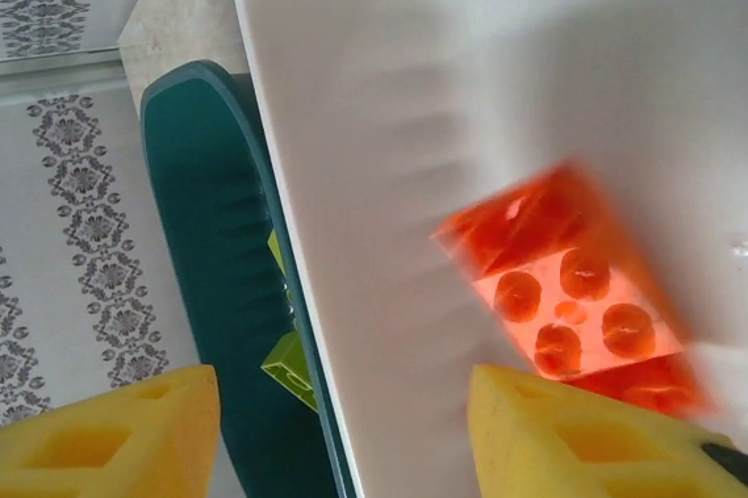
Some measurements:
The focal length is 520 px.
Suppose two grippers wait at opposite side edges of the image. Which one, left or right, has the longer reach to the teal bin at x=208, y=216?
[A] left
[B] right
[B] right
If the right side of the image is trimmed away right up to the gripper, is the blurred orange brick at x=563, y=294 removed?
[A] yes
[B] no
[A] yes
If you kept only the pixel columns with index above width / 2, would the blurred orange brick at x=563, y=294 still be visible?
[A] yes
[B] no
[A] yes
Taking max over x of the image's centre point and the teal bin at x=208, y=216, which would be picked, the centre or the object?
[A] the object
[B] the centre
[B] the centre
